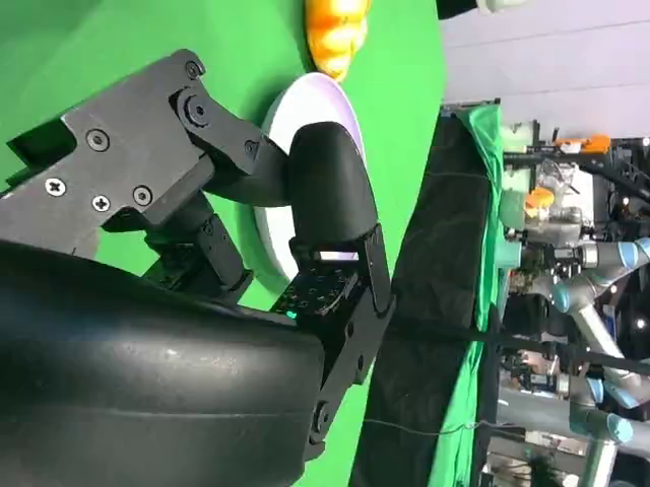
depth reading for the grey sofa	No grey sofa in view.
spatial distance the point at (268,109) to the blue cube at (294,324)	Not in the image.
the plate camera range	35 cm.
